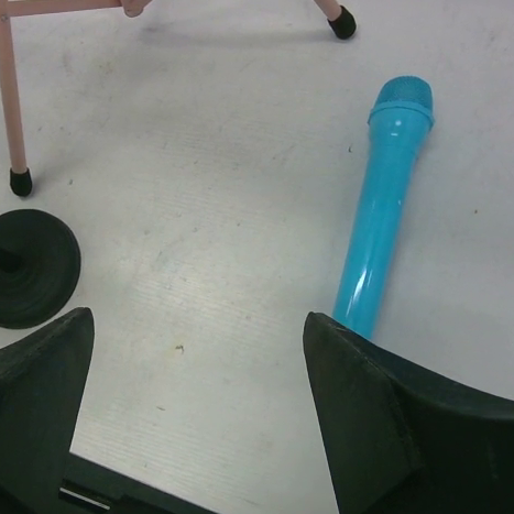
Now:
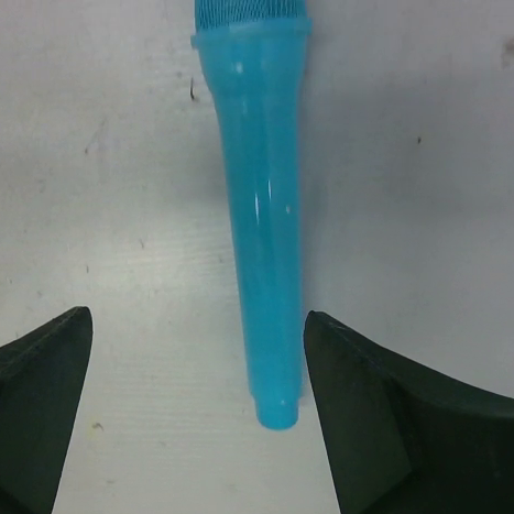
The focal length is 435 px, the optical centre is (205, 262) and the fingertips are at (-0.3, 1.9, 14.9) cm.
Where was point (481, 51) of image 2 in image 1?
out of view
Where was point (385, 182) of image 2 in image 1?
[451, 230]
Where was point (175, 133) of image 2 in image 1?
[333, 165]
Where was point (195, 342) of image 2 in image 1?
[293, 298]
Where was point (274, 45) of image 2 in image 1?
[417, 118]
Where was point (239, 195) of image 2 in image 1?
[364, 201]
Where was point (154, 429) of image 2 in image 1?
[227, 365]
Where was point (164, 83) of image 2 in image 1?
[335, 140]
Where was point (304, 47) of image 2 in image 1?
[428, 130]
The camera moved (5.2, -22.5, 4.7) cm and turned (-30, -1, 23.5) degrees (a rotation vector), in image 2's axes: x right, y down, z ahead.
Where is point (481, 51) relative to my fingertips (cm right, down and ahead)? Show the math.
Same point in image 1: out of view, so can't triangulate
Depth ≈ 19.1 cm
Right of the camera ≈ 12.3 cm
Down from the camera ≈ -9.4 cm
Offset = (right, down, depth) − fingertips = (12.3, -9.4, 19.1) − (-0.3, 1.9, 14.9) = (12.6, -11.3, 4.2) cm
Between the fingers? no
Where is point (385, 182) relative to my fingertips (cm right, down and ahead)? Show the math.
Same point in image 1: (451, 230)
Lens distortion: small
Corrected for the turn = (451, 230) rotated by (30, 1, -23.5) degrees = (435, -170)
Shift in y = -170 − 182 = -352 px
Pixels from centre = -170 − 262 = -432 px
Depth = (focal length × move down − pixels from centre × move ahead) / shift = (435 × (-22.5) − (-432) × 4.7) / (-352) = (-9787.5 − (-2030.4)) / (-352) = -7757.1 / (-352) = 22.0 cm
Right of the camera = (x − centre x) × depth / focal length = (385 − 205) × 22.0 / 435 = 9.1 cm
Down from the camera = (y − centre y) × depth / focal length = (182 − 262) × 22.0 / 435 = -4.0 cm
Offset = (right, down, depth) − fingertips = (9.1, -4.0, 22.0) − (-0.3, 1.9, 14.9) = (9.4, -5.9, 7.1) cm
Between the fingers? no
